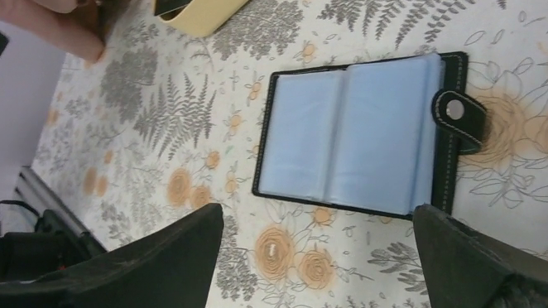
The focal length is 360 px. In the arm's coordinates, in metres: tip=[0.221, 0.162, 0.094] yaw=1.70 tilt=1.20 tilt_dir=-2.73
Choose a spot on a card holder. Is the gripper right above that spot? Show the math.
Card holder: at (371, 126)
Going straight down, the gripper lands at: (404, 225)
Gap right in the image: about -0.014 m
Gap up in the image: about 0.063 m
Image right, in the arm's axes = (cos(yaw), sin(yaw)) = (cos(1.70), sin(1.70)) = (-0.129, 0.992)
Image up, in the arm's axes = (-sin(yaw), cos(yaw)) = (-0.992, -0.129)
Move = gap right * image right + gap up * image up = -0.014 * (-0.129, 0.992) + 0.063 * (-0.992, -0.129) = (-0.061, -0.022) m
New position = tip + move = (0.221, 0.162) + (-0.061, -0.022) = (0.160, 0.140) m
Length of the move = sqrt((-0.061)^2 + (-0.022)^2) = 0.065 m
Lined up (within 0.02 m)? 0.065 >= 0.02, so no
